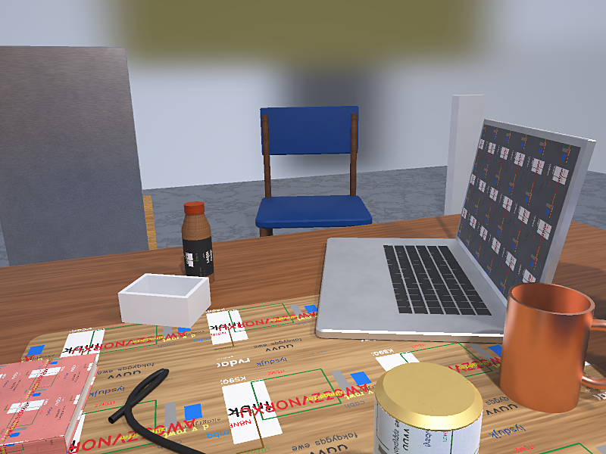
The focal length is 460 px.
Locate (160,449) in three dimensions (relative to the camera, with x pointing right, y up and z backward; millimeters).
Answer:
(-117, -182, -380)

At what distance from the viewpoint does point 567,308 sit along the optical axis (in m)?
0.44

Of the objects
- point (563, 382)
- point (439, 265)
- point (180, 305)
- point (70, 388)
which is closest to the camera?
point (563, 382)

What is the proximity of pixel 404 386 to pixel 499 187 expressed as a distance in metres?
0.52

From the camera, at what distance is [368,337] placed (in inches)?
21.14

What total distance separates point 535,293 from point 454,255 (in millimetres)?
324

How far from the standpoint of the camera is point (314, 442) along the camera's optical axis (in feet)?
1.26

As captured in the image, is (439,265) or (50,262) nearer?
(439,265)

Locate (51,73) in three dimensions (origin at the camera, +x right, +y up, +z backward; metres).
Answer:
(-0.765, 0.468, -1.408)

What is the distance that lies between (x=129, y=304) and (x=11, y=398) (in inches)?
7.07

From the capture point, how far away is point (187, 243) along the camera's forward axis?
2.258ft

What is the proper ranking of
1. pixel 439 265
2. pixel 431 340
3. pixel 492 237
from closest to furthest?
1. pixel 431 340
2. pixel 492 237
3. pixel 439 265

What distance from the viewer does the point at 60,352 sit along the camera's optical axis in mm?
525

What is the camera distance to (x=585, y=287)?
676 mm

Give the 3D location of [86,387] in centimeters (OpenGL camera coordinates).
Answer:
(-21.0, -15.7, -45.1)

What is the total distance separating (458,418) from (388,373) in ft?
0.14

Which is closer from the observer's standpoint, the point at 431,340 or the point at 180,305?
the point at 431,340

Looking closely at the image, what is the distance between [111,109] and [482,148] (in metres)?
1.18

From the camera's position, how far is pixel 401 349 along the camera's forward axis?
0.52 m

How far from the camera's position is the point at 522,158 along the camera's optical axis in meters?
0.61

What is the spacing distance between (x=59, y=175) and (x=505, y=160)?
4.441ft

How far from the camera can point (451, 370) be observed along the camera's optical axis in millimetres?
248
